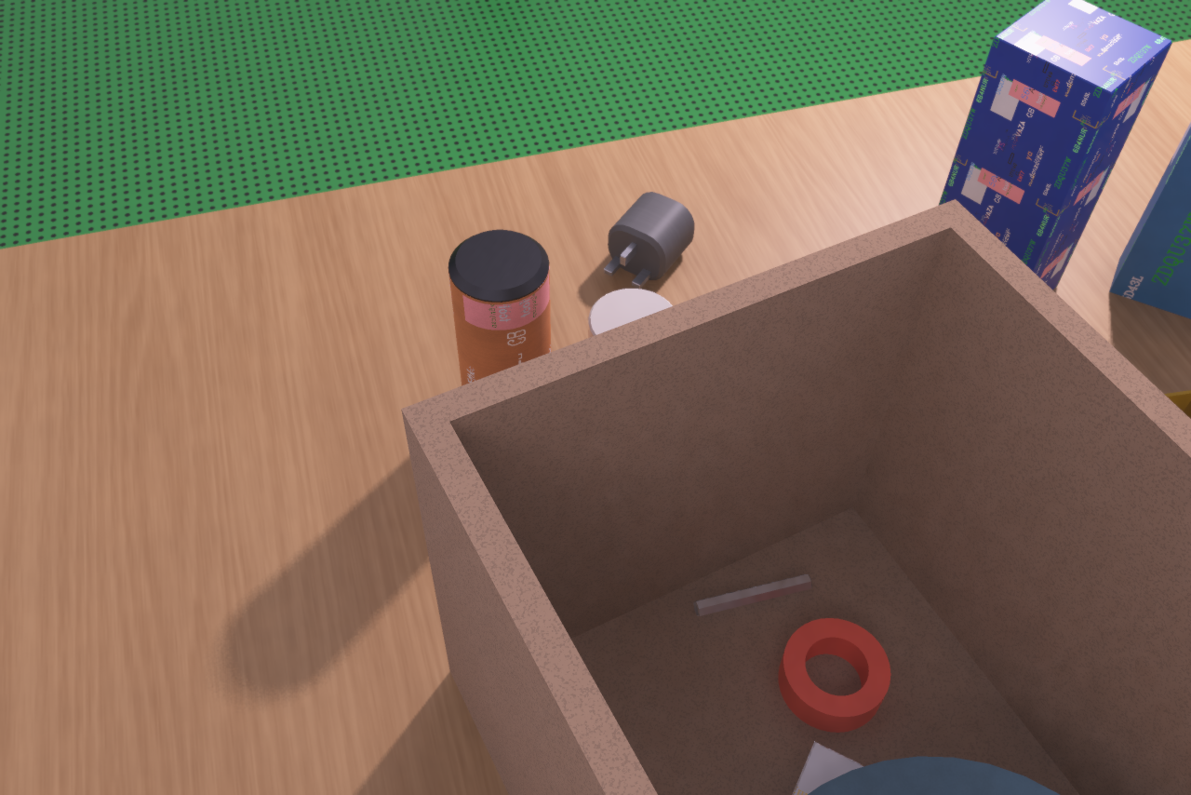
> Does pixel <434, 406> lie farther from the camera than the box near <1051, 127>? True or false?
False.
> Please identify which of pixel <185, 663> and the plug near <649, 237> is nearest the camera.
Pixel <185, 663>.
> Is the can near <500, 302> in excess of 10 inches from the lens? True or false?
True.
